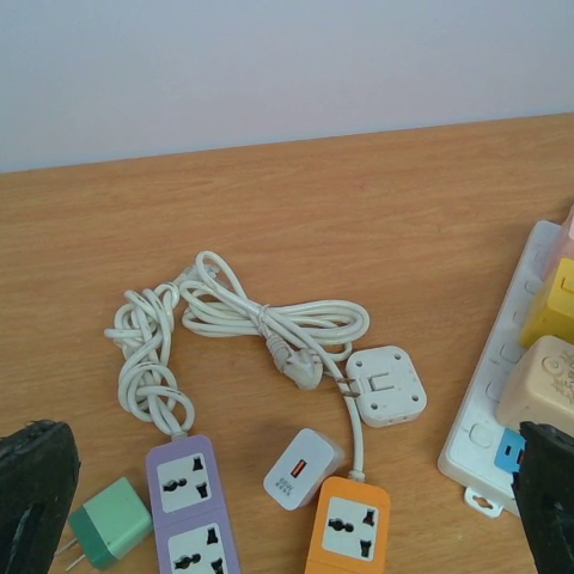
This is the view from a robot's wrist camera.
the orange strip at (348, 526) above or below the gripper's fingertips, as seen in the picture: below
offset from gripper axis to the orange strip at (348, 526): right: 3.6 centimetres and down: 21.1 centimetres
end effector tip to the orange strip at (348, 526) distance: 25.5 centimetres
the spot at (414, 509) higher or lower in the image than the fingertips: lower
